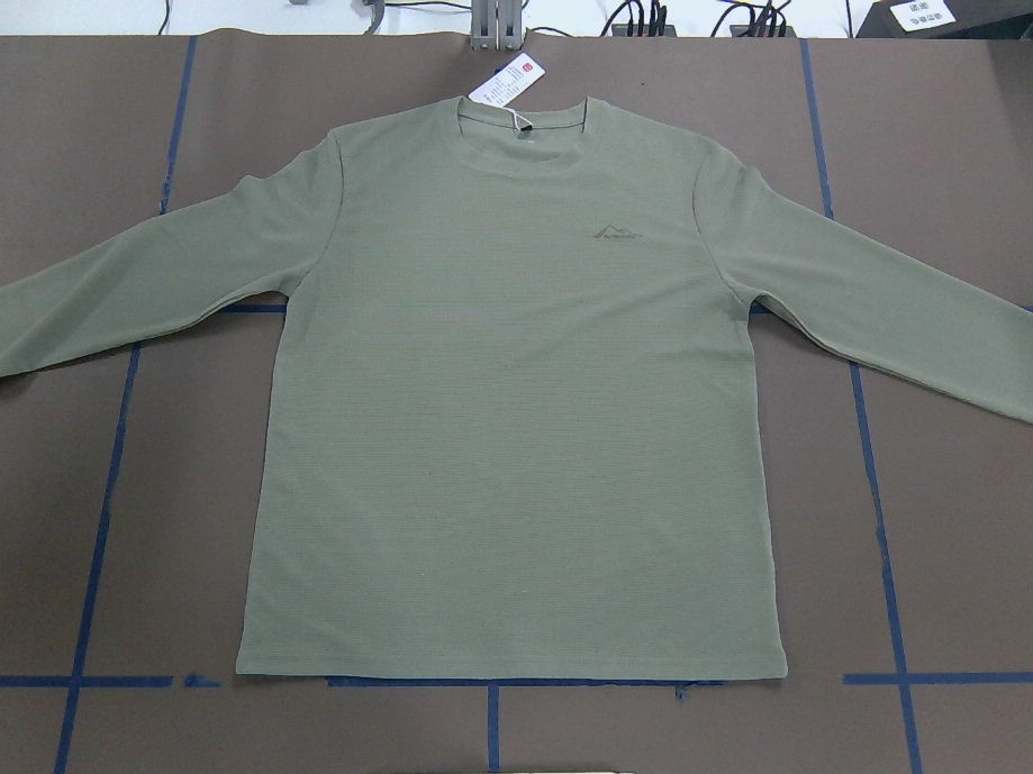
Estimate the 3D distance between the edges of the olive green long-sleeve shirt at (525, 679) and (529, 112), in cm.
67.1
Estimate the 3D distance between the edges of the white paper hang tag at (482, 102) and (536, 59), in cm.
9.6
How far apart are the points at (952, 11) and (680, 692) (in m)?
1.017
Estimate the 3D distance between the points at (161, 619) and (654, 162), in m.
0.756
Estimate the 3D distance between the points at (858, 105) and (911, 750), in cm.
76.5
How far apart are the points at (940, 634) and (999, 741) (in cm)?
10.5
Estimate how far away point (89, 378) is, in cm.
86.3
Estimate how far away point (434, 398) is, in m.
0.857
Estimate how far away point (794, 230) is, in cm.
93.9
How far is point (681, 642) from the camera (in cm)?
76.9
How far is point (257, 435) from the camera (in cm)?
84.7
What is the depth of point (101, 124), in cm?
98.3
